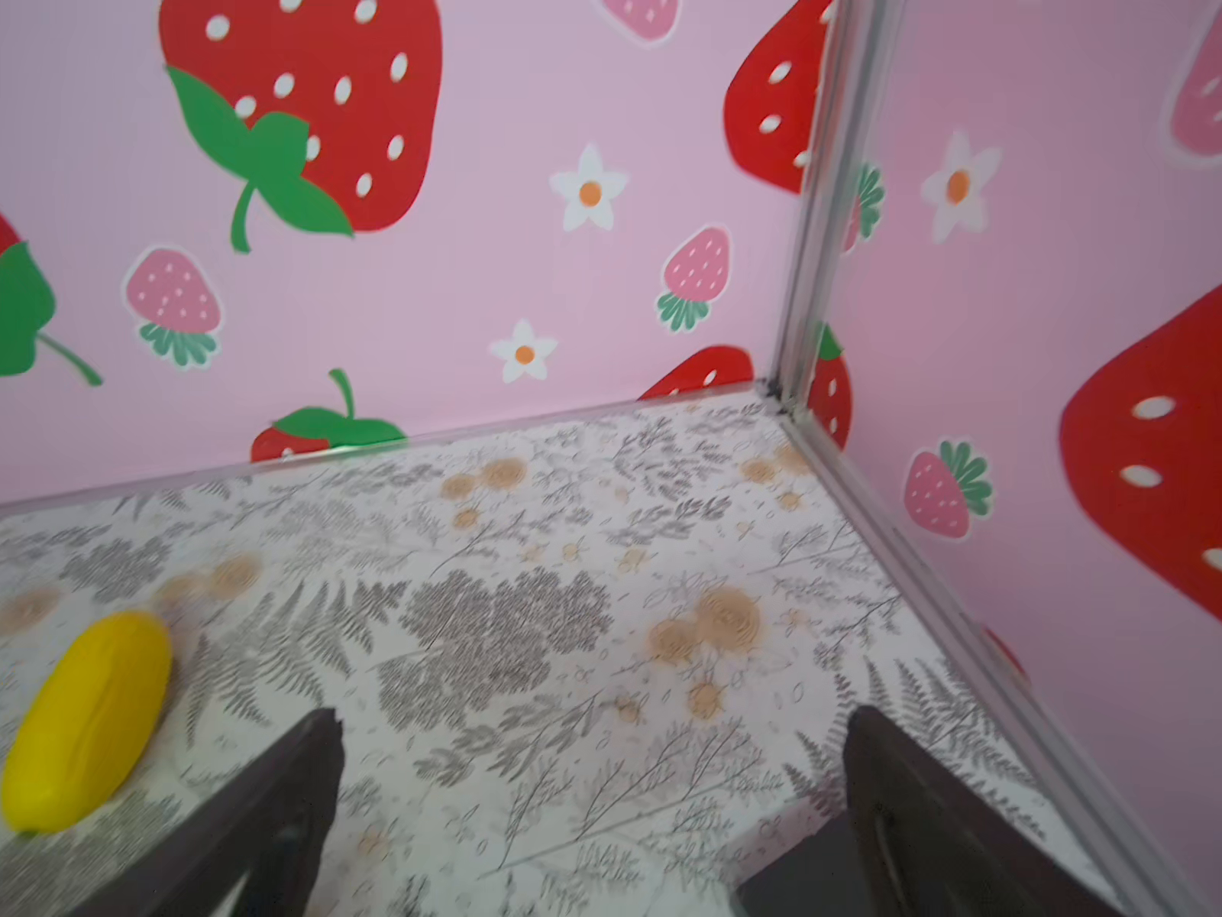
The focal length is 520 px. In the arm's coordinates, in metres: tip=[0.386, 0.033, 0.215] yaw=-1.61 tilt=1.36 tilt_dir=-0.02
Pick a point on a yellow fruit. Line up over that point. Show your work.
Yellow fruit: at (90, 720)
Where the gripper would land: below the image
Gap right in the image ~ -0.273 m
Gap up in the image ~ 0.084 m
Image right, in the arm's axes = (cos(yaw), sin(yaw)) = (cos(-1.61), sin(-1.61)) = (-0.039, -0.999)
Image up, in the arm's axes = (-sin(yaw), cos(yaw)) = (0.999, -0.039)
Move = gap right * image right + gap up * image up = -0.273 * (-0.039, -0.999) + 0.084 * (0.999, -0.039) = (0.095, 0.269) m
Goal = tip + move = (0.386, 0.033) + (0.095, 0.269) = (0.481, 0.302) m
Length of the move = sqrt(0.095**2 + 0.269**2) = 0.285 m
Lined up before moving (within 0.02 m)? 0.285 >= 0.02, so no
